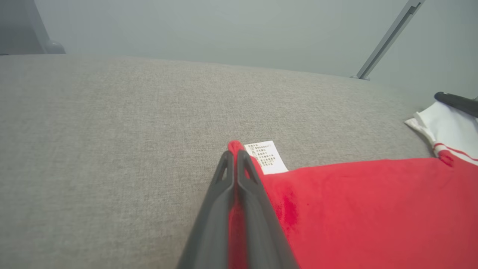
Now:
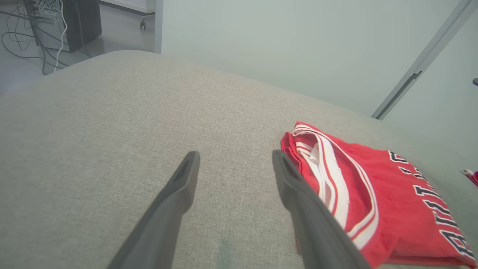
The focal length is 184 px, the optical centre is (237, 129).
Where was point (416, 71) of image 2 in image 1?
[413, 4]
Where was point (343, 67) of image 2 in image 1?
[332, 13]
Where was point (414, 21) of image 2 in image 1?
out of view
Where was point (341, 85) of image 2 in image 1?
[329, 39]
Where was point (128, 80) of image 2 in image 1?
out of view
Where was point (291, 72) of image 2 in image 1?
[264, 31]
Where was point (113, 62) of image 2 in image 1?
out of view
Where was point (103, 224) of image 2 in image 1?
out of view
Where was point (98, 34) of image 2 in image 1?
out of view
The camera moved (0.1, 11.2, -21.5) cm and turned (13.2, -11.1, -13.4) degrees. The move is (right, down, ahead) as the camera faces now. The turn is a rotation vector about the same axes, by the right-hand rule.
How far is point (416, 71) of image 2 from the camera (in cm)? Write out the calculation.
Same point in image 1: (413, 4)
Lens distortion: too large to triangulate
Depth by eye ≈ 66.5 cm
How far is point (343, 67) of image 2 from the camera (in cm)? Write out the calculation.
Same point in image 1: (332, 13)
Lens distortion: small
Corrected for the turn = (332, 13) rotated by (-13.2, 11.1, 13.4) degrees = (391, 83)
Parallax in x = 391 − 343 = 48 px
Pixels from centre = 391 − 237 = 154 px
Depth = (focal length × move right − pixels from centre × move ahead) / parallax = (184 × 0.1 − 154 × (-21.5)) / 48 = (18.4 − (-3311)) / 48 = 3329.4 / 48 = 69.4 cm
